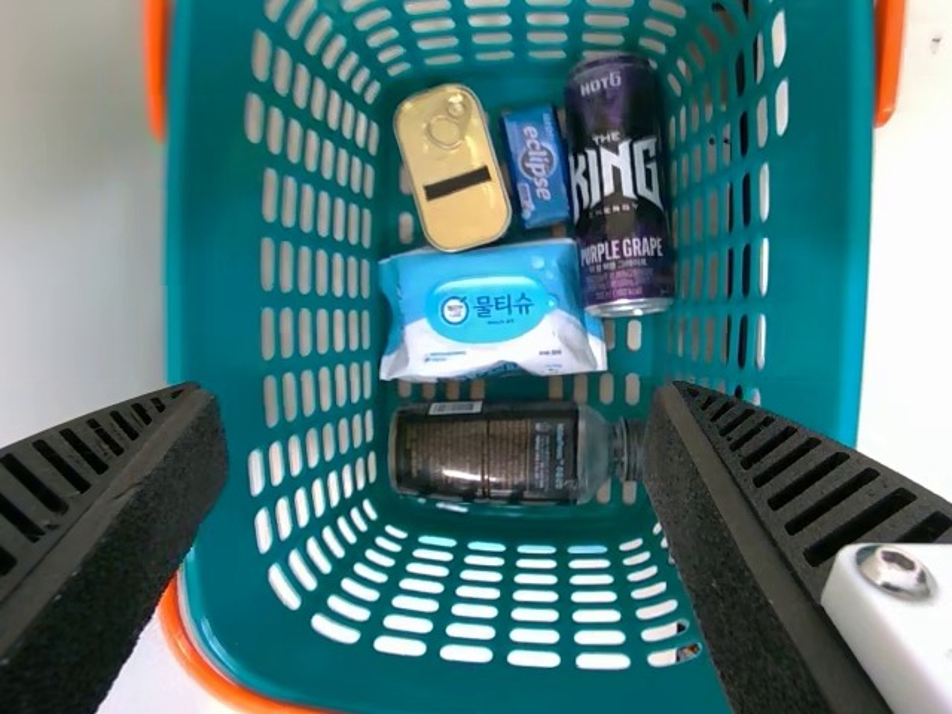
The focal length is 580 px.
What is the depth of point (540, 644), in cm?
29.7
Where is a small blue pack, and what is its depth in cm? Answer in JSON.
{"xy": [536, 164], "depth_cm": 38.3}
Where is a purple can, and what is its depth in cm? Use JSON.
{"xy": [618, 180], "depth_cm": 34.0}
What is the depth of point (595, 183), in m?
0.35
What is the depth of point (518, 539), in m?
0.40
